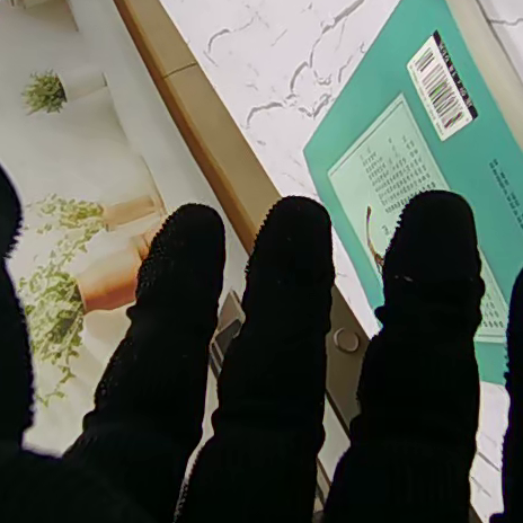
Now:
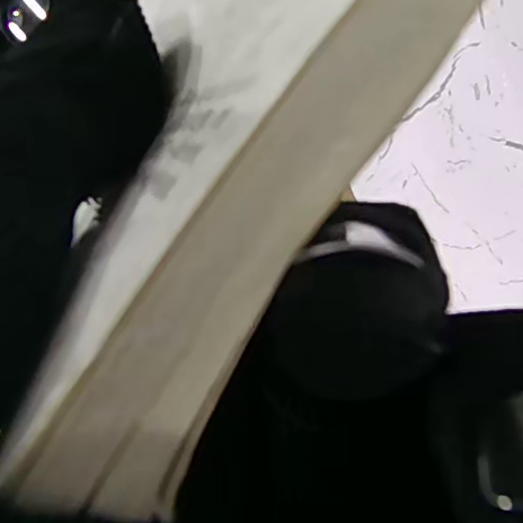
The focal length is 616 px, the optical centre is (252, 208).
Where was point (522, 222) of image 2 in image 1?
out of view
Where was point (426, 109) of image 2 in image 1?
out of view
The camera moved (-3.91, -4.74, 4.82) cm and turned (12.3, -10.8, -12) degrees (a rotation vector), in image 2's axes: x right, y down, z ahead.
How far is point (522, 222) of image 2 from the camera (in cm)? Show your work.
In image 1: out of view, so can't triangulate
Depth ≈ 30.1 cm
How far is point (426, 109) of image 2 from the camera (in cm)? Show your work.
In image 1: out of view, so can't triangulate
Depth ≈ 41.2 cm
